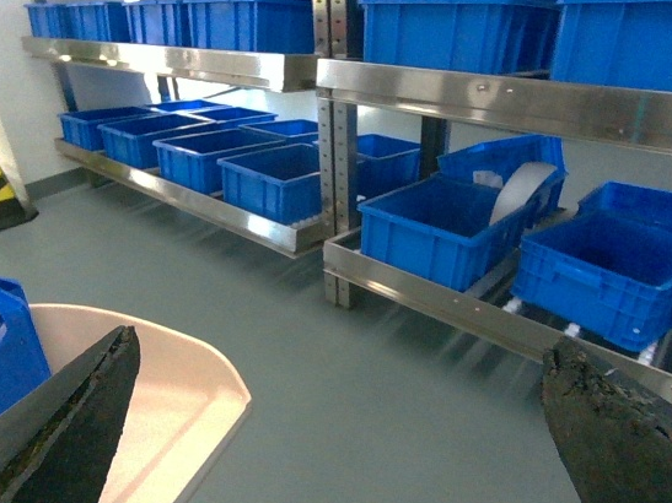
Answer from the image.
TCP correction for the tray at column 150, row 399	0.09 m left, then 0.15 m down.
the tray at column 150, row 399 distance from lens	0.28 m.
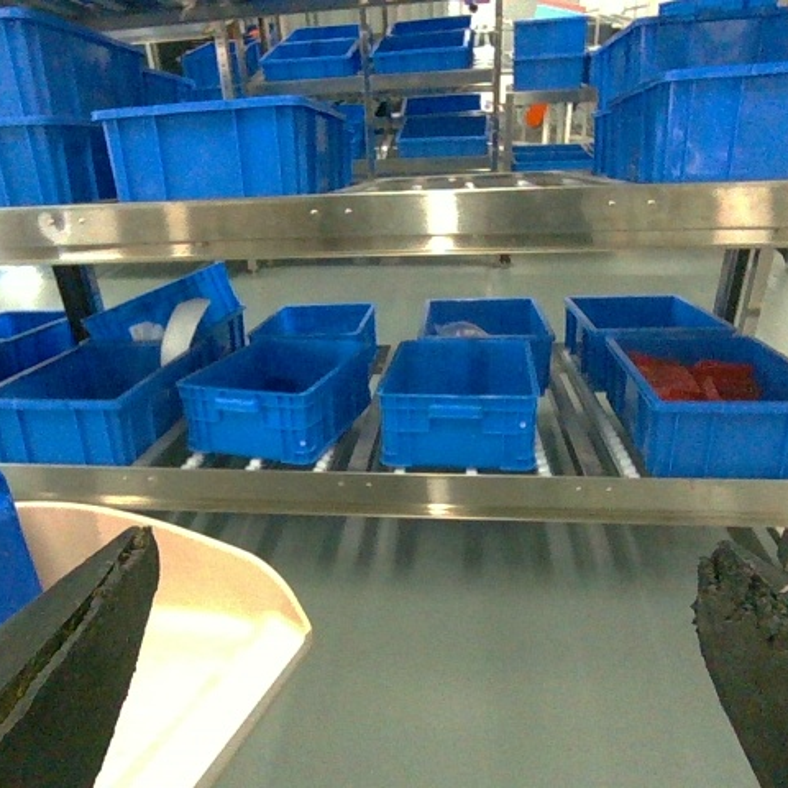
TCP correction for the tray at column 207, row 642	0.08 m left, then 0.15 m down.
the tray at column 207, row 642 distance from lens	0.27 m.
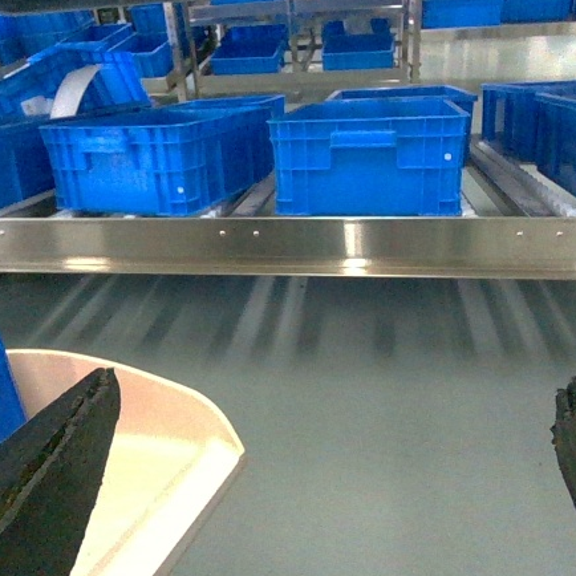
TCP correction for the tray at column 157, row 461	0.07 m left, then 0.15 m down.
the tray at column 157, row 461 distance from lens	0.27 m.
